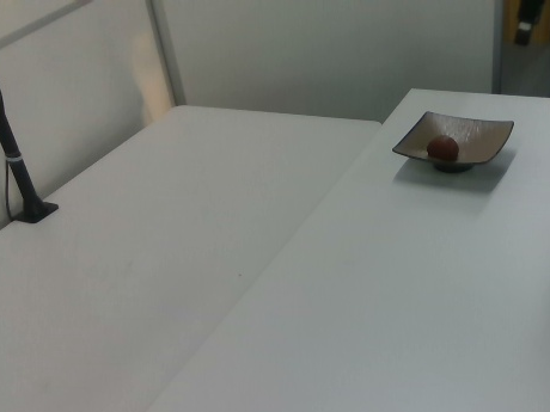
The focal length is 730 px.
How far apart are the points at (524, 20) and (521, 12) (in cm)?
2.3
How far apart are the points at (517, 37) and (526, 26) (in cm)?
2.4
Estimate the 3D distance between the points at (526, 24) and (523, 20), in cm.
0.8
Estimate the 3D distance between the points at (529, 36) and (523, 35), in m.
0.011
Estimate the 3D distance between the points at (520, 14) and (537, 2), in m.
0.028
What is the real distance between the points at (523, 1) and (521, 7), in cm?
0.8
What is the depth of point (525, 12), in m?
1.043
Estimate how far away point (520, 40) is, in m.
1.084
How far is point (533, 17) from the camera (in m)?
1.040
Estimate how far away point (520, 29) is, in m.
1.074
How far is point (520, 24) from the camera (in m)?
1.070
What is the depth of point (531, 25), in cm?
107.2
